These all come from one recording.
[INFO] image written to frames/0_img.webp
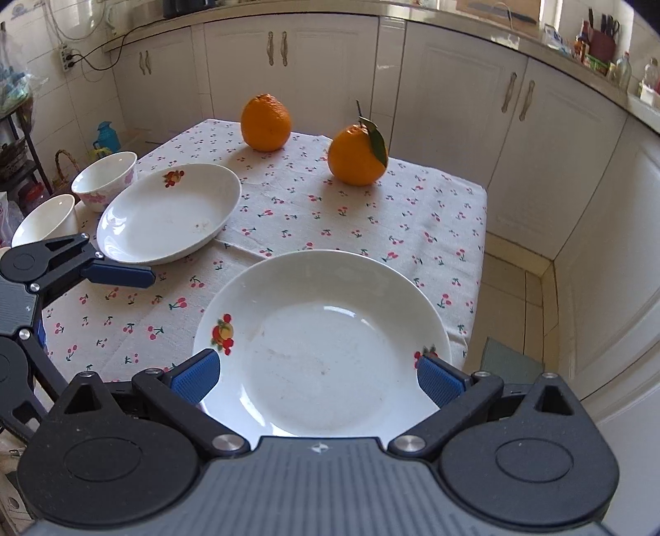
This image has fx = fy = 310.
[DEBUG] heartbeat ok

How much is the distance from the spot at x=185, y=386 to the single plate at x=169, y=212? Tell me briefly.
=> Around 31.5 centimetres, point to point.
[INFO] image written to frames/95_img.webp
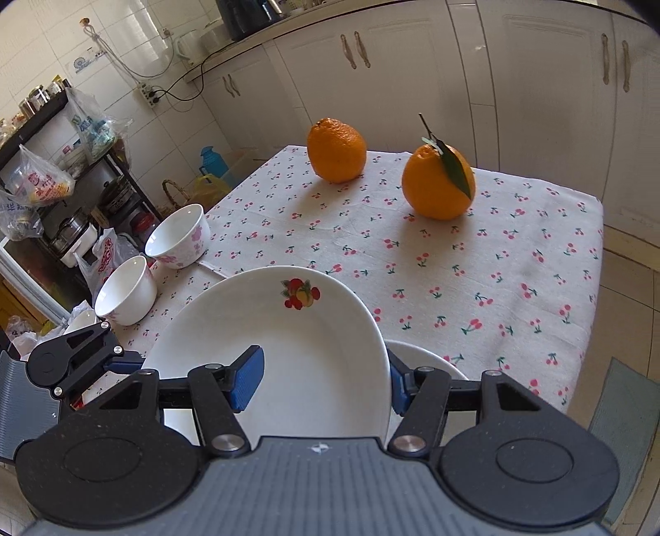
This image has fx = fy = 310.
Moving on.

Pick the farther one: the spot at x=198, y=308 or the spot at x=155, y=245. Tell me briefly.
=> the spot at x=155, y=245
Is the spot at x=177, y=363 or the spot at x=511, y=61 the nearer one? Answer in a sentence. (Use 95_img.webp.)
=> The spot at x=177, y=363 is closer to the camera.
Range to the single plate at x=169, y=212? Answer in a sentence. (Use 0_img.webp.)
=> I'd say 35.2 centimetres.
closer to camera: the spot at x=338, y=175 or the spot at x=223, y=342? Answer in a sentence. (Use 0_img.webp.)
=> The spot at x=223, y=342 is nearer the lens.
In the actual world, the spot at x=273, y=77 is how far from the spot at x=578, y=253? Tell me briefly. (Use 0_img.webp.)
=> Approximately 127.8 centimetres.
